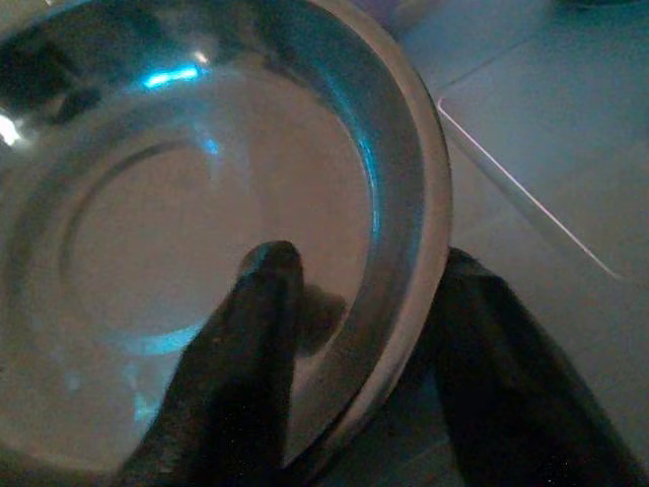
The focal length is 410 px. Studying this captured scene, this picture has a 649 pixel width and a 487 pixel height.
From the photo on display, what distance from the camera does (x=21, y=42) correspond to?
14.7 centimetres

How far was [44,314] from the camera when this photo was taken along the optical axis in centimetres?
13.1

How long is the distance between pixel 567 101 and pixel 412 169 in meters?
0.066

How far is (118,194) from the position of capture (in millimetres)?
147

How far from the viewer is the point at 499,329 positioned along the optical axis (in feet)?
0.211

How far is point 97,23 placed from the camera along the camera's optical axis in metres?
0.146

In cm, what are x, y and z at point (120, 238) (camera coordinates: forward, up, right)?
(13.7, 0.0, -6.9)

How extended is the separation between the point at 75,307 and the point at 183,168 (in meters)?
0.057

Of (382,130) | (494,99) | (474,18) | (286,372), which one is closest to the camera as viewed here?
(286,372)

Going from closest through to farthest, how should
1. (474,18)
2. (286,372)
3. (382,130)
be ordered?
(286,372), (382,130), (474,18)

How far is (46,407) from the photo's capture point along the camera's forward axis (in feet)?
0.363

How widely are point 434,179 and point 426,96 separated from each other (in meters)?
0.023

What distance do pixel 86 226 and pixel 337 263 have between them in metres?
0.094

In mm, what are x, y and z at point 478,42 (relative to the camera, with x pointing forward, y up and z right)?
(157, 76, 59)

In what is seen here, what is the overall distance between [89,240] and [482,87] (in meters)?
0.144

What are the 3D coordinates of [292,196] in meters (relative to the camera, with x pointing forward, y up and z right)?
(0.124, 0.013, -0.010)

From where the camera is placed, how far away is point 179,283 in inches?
4.83

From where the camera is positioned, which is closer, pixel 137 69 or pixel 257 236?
pixel 257 236

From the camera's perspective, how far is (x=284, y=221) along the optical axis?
0.400 feet

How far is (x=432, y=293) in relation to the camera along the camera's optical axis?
0.239 ft

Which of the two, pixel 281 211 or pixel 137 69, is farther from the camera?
pixel 137 69

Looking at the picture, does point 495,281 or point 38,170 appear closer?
point 495,281

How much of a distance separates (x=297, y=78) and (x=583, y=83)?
88 millimetres
